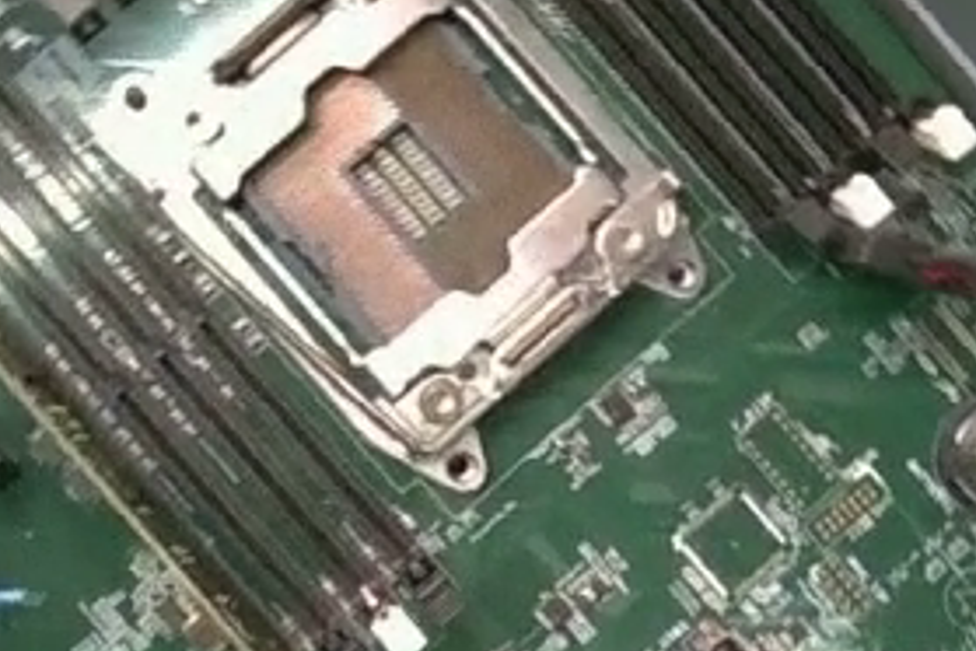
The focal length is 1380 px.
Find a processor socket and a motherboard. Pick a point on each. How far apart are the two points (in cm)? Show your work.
Processor socket: pixel (397, 169), depth ≈ 26.4 cm
Motherboard: pixel (92, 362), depth ≈ 26.1 cm
Gap across the image ≈ 6.8 cm
Depth gap = 26.4 - 26.1 = 0.3 cm
Distance = √(gap across the image² + depth gap²) = √(6.8² + 0.3²) = 6.8 cm
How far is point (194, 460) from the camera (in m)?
0.261
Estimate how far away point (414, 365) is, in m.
0.260
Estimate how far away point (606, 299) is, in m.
0.260
